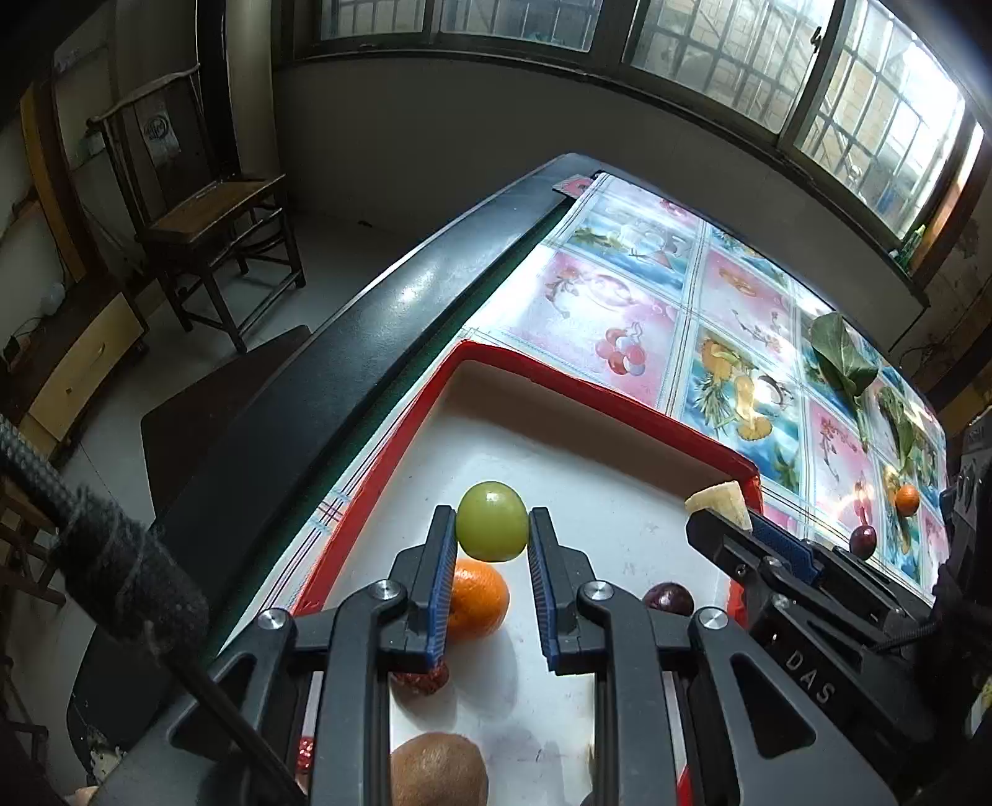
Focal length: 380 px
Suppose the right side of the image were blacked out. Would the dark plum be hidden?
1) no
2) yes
2
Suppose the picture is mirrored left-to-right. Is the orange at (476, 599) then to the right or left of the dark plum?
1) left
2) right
2
